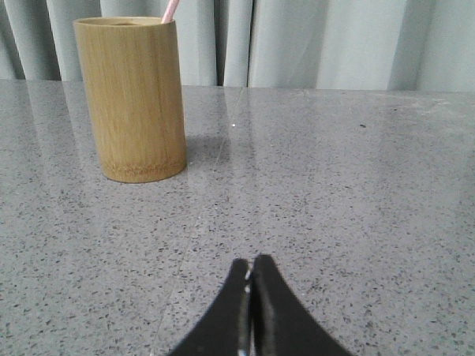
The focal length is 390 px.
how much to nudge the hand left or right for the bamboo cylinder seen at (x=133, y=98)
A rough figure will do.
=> It comes to 10 cm left.
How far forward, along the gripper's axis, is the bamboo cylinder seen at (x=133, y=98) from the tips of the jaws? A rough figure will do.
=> 21 cm or so.
